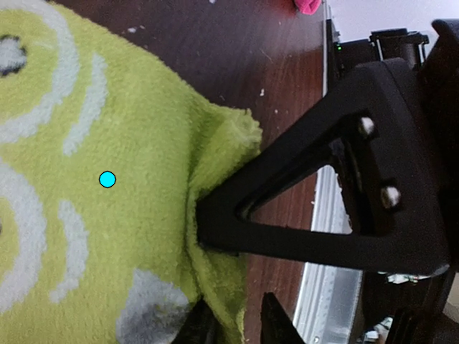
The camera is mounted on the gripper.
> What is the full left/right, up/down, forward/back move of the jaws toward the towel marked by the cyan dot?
Left by 3.6 cm, up by 6.2 cm, back by 0.8 cm
